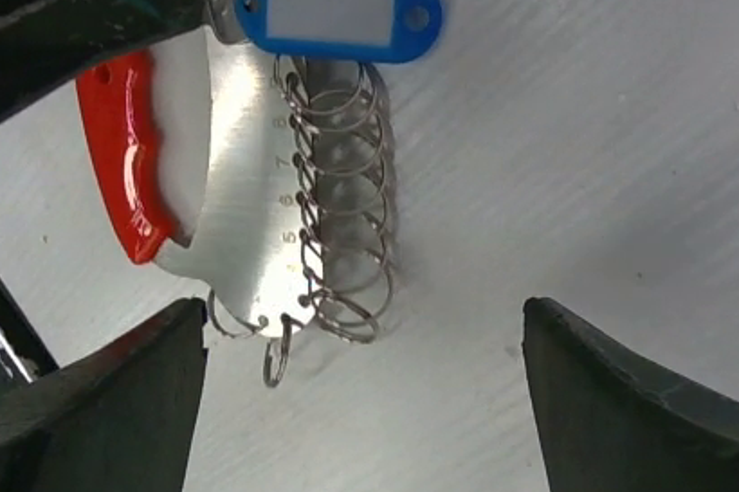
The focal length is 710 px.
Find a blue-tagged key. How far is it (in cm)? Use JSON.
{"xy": [339, 11], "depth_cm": 16.4}
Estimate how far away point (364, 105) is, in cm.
17.7
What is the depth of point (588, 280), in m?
0.16
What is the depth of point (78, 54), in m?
0.15
